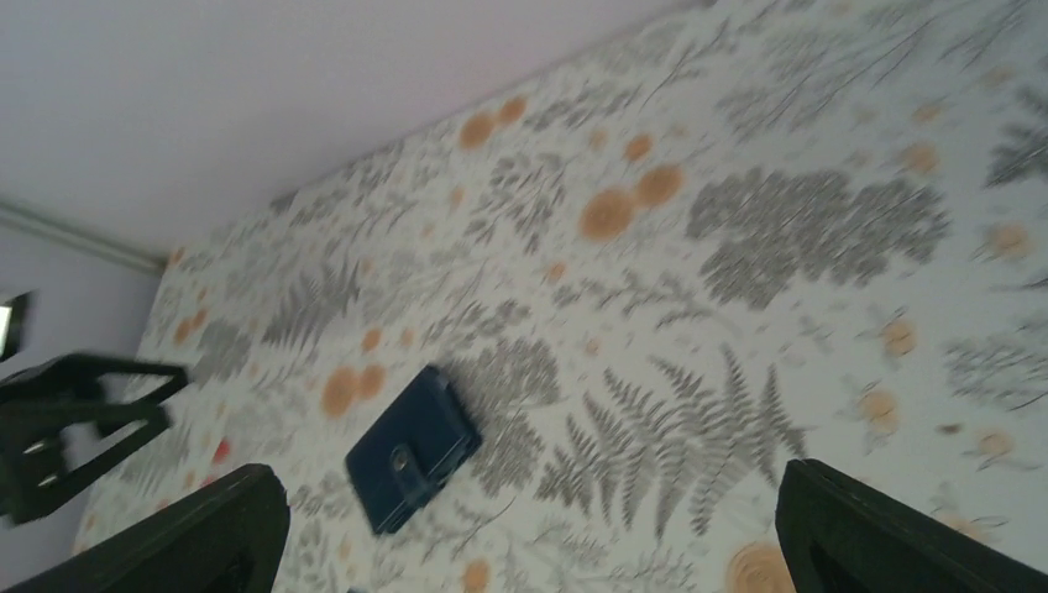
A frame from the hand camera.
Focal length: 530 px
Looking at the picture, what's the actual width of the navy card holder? Just about 10.5 cm.
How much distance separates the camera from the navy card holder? Estimated at 36.7 cm.
